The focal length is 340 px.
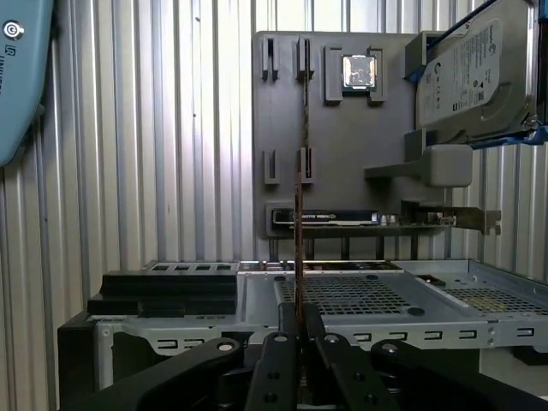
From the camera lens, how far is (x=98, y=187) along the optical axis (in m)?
0.345

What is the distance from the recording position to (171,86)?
345mm

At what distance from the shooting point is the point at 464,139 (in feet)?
0.919

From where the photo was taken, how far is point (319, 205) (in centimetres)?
35.7

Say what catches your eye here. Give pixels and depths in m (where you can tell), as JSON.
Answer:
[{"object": "computer case", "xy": [359, 295], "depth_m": 0.253}, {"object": "ram", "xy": [300, 215]}, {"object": "gray tray", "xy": [343, 146], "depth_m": 0.355}]

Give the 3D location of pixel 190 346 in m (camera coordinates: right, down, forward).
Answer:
(-0.048, 0.078, 0.191)

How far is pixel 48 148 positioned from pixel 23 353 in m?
0.214

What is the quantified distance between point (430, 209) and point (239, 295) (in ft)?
0.658

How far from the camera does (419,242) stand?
377 millimetres

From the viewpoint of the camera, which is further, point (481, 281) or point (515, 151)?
point (515, 151)

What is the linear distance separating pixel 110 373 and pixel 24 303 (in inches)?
8.70

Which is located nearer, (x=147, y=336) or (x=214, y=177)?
(x=147, y=336)

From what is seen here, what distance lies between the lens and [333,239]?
0.368 metres

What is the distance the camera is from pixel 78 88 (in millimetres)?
338

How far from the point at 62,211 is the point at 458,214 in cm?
37.9

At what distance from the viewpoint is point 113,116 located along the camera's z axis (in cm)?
34.2

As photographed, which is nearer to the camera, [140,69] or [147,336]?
[147,336]

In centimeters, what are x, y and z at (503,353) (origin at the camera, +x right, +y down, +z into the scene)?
(15.3, 9.6, 22.3)
